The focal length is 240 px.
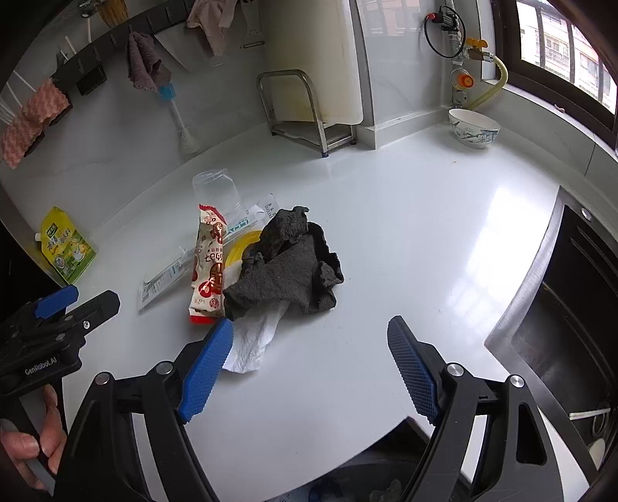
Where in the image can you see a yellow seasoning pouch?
[68,243]

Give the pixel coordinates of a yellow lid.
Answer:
(241, 247)

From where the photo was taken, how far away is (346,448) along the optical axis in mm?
145

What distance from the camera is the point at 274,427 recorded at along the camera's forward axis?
165 millimetres

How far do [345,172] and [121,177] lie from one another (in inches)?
19.11

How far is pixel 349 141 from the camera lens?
41.6 cm

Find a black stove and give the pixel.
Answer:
(560, 309)

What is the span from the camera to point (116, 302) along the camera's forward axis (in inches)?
5.08

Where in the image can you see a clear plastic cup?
[216, 195]

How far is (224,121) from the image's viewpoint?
44.8cm

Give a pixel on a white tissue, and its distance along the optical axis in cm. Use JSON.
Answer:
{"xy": [251, 344], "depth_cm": 19.6}

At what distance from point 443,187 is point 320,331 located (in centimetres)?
27.3

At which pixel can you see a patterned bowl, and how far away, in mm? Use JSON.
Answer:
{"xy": [473, 127], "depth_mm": 312}

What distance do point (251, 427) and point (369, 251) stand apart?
8.45 inches

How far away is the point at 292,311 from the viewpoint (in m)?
0.232

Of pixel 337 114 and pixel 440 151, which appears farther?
pixel 440 151

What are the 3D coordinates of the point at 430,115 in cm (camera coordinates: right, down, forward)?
(27.1, -33.6, 41.1)

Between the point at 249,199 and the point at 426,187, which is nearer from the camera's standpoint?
the point at 426,187

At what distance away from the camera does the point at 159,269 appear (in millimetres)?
271

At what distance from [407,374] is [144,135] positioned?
0.584 m

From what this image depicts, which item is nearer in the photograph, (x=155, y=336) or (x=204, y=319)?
(x=204, y=319)

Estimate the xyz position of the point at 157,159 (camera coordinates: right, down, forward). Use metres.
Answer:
(-0.343, -0.235, 0.415)

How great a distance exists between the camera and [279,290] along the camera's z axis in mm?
180
